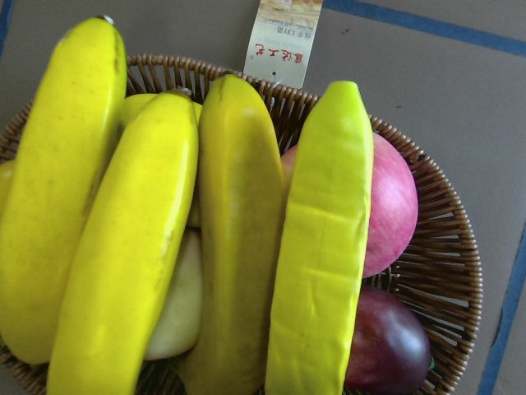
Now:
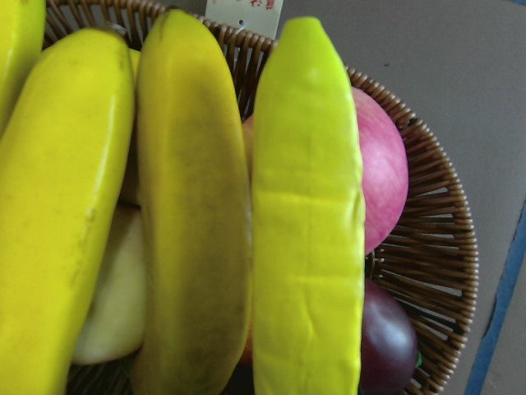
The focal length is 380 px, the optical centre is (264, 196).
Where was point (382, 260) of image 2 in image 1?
[398, 275]
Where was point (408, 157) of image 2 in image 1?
[418, 187]
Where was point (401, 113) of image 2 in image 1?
[411, 151]
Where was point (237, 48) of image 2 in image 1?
[273, 98]
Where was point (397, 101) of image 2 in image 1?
[407, 140]
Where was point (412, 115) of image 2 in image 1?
[421, 152]
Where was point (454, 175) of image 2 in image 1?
[459, 202]
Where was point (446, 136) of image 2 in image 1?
[452, 167]
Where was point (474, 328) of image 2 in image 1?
[482, 338]
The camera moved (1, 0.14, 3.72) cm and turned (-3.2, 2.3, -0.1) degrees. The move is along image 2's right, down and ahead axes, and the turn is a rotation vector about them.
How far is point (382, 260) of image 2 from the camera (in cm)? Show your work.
Match in image 1: (398, 275)
Lens distortion: small
Corrected for the turn = (398, 275) rotated by (3.2, -2.3, 0.1) degrees = (380, 252)
Shift in y = 252 - 260 = -8 px, too small to triangulate
Depth ≈ 22.4 cm
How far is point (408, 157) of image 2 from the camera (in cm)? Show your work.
Match in image 1: (418, 187)
Lens distortion: small
Corrected for the turn = (418, 187) rotated by (3.2, -2.3, 0.1) degrees = (401, 166)
Shift in y = 166 - 157 = 9 px, too small to triangulate
Depth ≈ 19.6 cm
